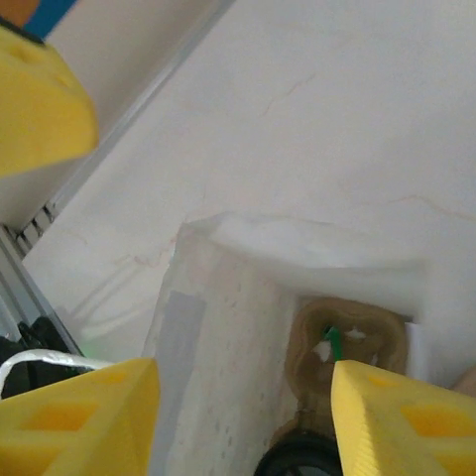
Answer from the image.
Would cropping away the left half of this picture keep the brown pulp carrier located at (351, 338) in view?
yes
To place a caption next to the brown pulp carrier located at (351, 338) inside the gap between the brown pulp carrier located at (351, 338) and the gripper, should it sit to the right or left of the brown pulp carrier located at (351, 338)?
left
